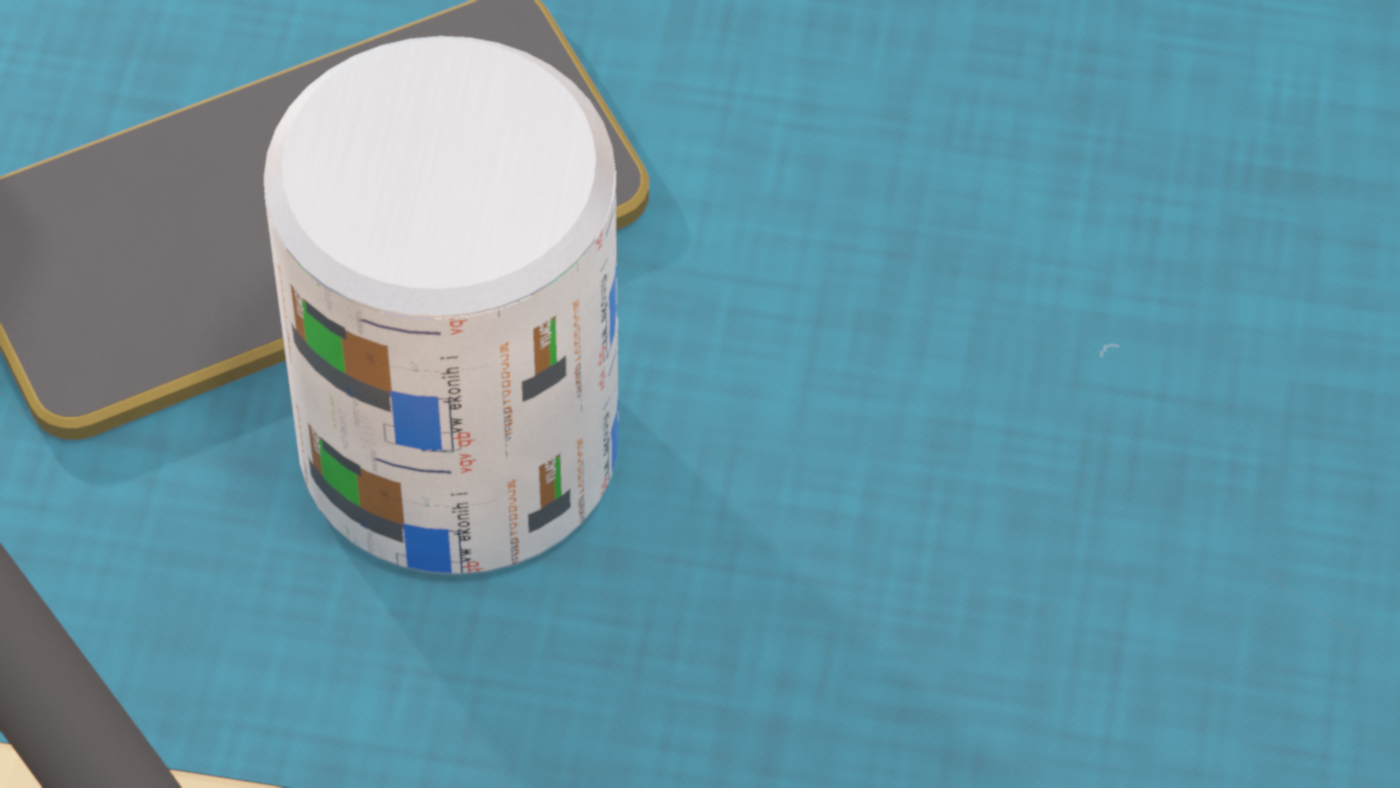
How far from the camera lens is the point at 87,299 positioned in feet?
3.151

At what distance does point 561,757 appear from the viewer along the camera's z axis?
2.960ft

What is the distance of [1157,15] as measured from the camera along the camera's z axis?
1023mm

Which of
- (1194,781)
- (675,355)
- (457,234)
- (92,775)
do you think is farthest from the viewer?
(675,355)

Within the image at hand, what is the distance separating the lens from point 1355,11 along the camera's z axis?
1024 millimetres

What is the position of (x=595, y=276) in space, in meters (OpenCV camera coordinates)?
(-0.022, -0.025, 0.862)

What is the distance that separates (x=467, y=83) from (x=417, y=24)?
5.66 inches

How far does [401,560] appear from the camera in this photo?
92.2 cm

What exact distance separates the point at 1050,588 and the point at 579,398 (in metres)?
0.121

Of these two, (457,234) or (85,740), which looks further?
(457,234)

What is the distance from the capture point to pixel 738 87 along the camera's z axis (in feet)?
3.309

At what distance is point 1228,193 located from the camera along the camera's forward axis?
99.2 centimetres

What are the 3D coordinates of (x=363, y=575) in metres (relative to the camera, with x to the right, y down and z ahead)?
(-0.077, 0.041, 0.928)

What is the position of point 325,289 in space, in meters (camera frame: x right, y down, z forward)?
(-0.078, -0.022, 0.845)

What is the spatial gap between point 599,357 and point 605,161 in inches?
1.99

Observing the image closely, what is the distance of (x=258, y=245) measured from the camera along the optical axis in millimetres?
970

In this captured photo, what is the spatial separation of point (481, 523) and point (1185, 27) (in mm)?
238

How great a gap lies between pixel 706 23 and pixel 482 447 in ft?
0.591

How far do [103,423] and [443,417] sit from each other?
0.112 meters

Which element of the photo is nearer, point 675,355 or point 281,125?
point 281,125

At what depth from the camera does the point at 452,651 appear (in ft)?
3.009

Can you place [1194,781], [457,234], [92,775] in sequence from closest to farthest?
[92,775] → [457,234] → [1194,781]
